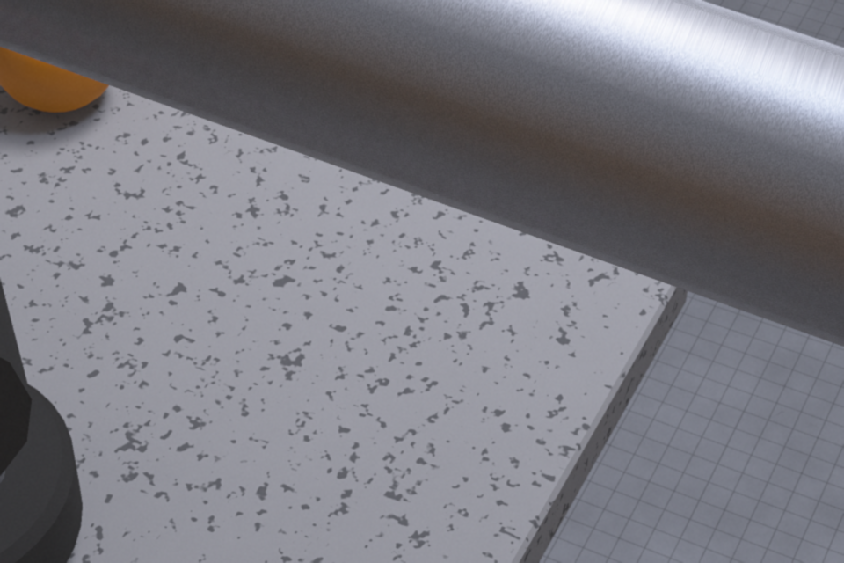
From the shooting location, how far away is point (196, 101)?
1.502 ft

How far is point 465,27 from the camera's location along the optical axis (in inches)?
16.91

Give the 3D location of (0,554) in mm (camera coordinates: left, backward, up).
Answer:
(147, -649, -95)

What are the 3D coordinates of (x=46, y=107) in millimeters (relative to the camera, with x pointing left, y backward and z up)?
(173, -859, 80)

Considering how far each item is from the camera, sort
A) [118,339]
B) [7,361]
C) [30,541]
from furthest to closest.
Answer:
[118,339]
[30,541]
[7,361]

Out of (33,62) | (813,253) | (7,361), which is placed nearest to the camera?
(813,253)

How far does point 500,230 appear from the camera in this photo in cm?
82.4

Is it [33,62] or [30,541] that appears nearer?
[30,541]

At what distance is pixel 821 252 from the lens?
1.384 ft

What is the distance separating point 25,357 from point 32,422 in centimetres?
7.7

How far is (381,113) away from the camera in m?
0.438

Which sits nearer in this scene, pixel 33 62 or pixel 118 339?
pixel 118 339

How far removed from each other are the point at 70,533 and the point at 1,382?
10.7 cm

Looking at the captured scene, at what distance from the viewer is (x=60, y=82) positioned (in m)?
0.845

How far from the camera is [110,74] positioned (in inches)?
18.19

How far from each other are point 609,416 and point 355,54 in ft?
1.172

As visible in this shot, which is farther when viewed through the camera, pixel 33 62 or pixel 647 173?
pixel 33 62

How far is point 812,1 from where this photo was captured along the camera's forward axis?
2113 mm

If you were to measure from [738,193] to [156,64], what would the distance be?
0.143 meters

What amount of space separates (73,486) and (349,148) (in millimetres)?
277

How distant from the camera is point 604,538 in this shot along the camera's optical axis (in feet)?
5.112

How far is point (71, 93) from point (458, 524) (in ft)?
0.946

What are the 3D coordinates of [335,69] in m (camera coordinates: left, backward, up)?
(0.020, -0.436, 0.050)
